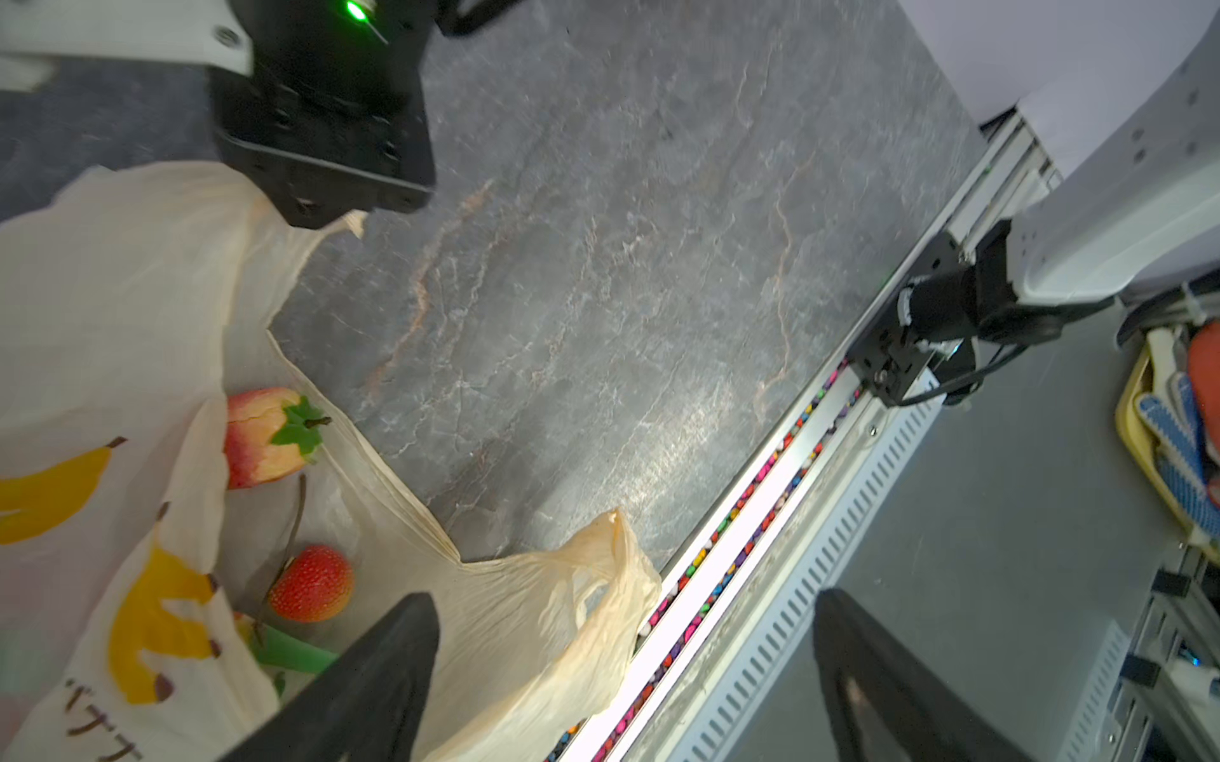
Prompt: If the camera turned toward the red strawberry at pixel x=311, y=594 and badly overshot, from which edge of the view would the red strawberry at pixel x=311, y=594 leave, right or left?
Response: right

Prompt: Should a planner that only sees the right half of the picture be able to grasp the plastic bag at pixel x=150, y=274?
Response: no

